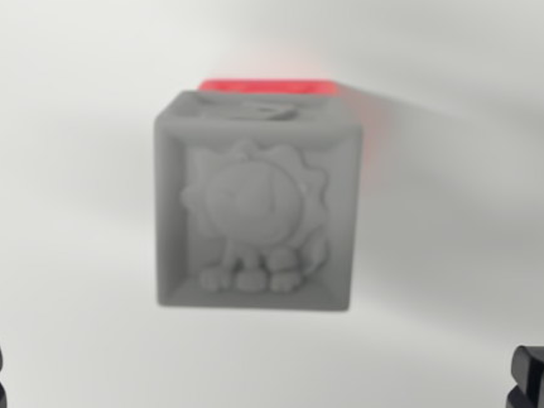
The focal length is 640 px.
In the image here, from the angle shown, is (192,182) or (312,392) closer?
(192,182)

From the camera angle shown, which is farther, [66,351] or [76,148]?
[66,351]

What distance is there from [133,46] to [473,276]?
178 mm

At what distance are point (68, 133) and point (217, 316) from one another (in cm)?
10.5

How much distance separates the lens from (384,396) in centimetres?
30.7

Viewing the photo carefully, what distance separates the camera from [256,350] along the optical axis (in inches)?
11.81

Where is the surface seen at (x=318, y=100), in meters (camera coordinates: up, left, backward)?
(0.034, -0.015, -0.207)

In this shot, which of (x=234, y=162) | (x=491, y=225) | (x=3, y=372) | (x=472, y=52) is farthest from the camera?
(x=3, y=372)

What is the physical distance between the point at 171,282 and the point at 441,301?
15.9 centimetres

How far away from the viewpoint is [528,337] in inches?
11.72

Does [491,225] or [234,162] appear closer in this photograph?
[234,162]

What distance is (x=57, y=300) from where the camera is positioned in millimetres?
292

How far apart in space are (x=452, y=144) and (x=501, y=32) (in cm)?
4.8

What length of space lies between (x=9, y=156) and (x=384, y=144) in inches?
6.26

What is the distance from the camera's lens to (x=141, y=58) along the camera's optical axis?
0.852ft

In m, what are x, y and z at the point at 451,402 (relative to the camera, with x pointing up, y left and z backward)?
(-0.094, -0.085, -0.308)

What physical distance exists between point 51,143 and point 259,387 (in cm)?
14.7

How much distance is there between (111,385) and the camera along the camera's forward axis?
0.306 meters

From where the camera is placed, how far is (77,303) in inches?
11.53

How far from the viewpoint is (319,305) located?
0.577 ft

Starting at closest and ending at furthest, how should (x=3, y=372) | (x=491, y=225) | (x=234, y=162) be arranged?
(x=234, y=162) → (x=491, y=225) → (x=3, y=372)

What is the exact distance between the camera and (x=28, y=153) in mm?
272

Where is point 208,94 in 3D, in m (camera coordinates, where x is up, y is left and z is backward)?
(0.035, 0.020, -0.204)
